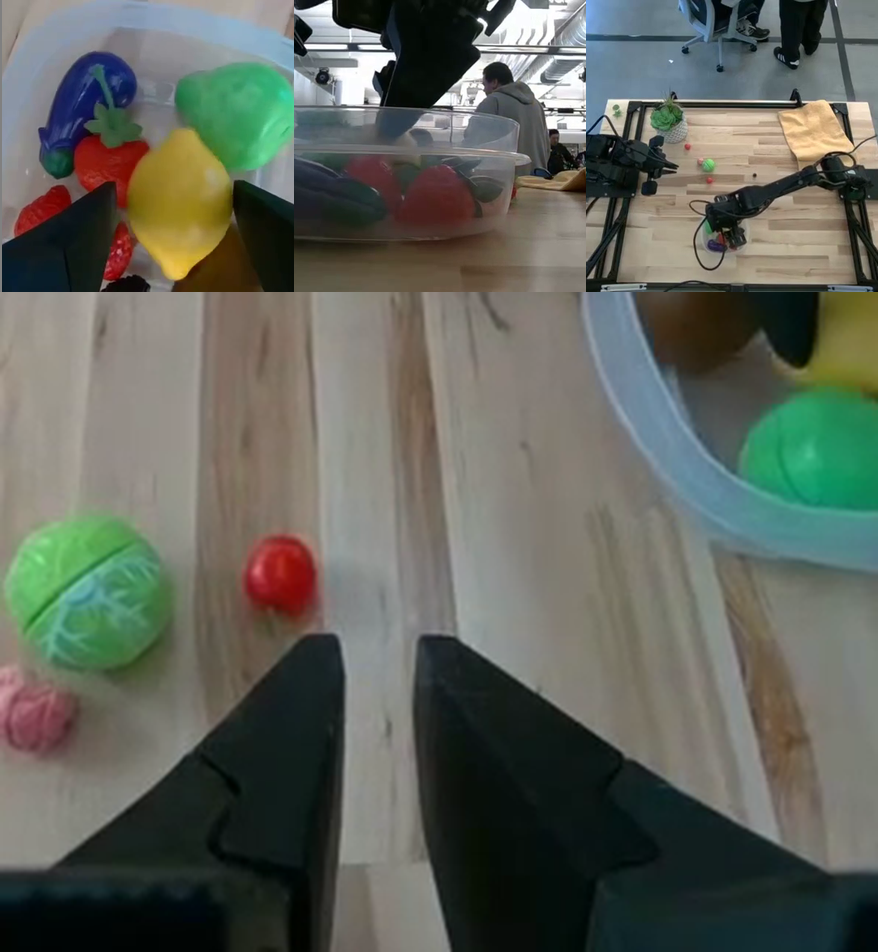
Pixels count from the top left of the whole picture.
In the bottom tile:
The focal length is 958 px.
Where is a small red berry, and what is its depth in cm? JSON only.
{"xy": [278, 573], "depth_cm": 30.1}
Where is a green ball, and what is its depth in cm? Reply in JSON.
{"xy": [84, 593], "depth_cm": 27.9}
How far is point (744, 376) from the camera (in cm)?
33.8
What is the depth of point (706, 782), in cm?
27.8
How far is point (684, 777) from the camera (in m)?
0.28
